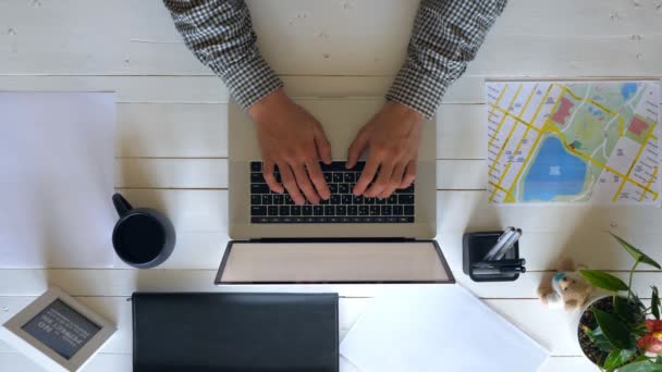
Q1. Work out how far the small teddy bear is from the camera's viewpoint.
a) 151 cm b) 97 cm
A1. b) 97 cm

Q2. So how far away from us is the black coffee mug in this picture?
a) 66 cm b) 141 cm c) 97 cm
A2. c) 97 cm

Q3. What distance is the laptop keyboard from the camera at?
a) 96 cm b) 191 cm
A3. a) 96 cm

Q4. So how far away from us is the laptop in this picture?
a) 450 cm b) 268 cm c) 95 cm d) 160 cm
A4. c) 95 cm

